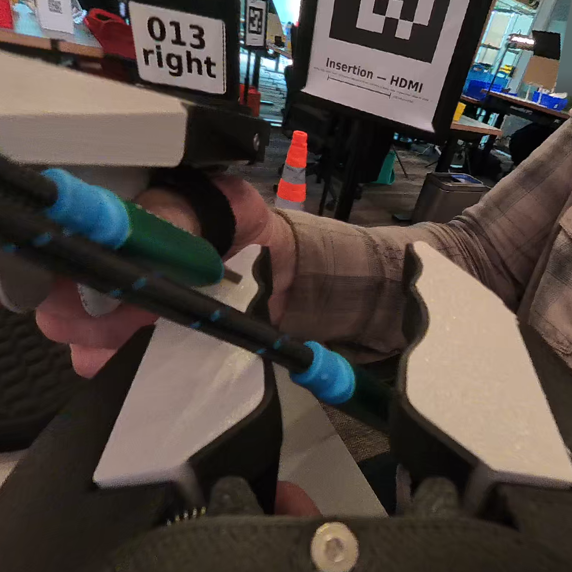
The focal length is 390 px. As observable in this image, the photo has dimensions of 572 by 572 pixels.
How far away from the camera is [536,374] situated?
0.072 m

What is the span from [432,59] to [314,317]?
398mm

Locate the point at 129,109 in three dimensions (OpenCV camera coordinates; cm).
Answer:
(-3.1, -3.7, 8.5)

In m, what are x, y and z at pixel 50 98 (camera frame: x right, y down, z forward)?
(-0.039, -0.032, 0.073)

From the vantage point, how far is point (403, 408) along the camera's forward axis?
0.227ft

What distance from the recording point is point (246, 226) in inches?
6.51

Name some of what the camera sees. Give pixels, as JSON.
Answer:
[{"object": "bundled cable", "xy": [3, 202]}]

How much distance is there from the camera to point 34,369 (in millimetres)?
308

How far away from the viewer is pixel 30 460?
7.0cm

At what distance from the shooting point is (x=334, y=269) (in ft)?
0.872

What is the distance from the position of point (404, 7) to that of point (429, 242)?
0.327 metres

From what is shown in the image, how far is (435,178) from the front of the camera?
243.7 centimetres

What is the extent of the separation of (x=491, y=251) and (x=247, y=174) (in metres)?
2.781

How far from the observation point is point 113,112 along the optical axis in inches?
3.20
